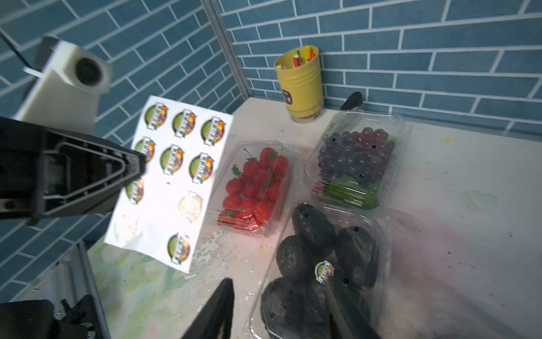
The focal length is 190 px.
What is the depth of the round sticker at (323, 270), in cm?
22.3
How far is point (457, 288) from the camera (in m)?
0.258
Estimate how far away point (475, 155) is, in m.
0.362
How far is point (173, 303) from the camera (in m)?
0.365
